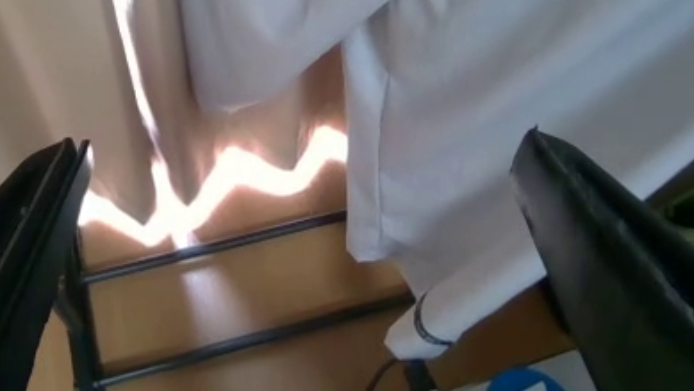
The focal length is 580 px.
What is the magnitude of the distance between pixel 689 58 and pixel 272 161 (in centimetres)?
69.9

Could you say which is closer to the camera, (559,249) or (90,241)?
(559,249)

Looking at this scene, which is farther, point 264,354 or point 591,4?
point 264,354

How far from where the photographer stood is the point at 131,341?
0.824m

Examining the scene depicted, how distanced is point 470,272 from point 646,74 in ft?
0.917

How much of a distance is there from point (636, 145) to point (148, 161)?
0.632 meters

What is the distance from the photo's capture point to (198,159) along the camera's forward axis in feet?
2.808

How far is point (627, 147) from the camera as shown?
1.173 ft

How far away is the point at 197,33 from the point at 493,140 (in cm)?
34.0

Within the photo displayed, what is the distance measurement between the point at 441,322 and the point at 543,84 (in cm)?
30.9

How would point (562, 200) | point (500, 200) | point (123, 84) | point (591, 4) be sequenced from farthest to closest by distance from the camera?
point (123, 84) > point (500, 200) > point (591, 4) > point (562, 200)

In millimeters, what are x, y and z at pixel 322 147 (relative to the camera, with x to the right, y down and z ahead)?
(-47, -78, 955)

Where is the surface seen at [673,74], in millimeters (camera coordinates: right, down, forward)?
(158, -60, 313)

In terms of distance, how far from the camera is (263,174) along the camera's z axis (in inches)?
37.76

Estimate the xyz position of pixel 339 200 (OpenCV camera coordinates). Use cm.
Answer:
(-1.9, 0.9, 98.1)

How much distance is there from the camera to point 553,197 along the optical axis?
0.444ft

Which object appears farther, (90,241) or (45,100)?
(90,241)

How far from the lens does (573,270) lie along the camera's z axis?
5.35 inches

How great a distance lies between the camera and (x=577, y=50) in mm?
336

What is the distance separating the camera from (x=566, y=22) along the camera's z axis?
32.6 cm

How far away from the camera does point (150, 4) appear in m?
0.560

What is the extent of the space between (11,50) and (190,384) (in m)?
0.506

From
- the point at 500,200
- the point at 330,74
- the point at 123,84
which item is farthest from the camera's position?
the point at 330,74
